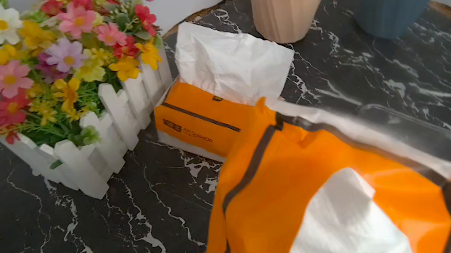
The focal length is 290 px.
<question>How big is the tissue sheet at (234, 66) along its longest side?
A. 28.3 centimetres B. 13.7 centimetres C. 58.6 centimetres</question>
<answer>B.</answer>
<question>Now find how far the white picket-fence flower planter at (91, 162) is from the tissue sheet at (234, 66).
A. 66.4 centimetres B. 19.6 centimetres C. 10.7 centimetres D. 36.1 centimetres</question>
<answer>B.</answer>
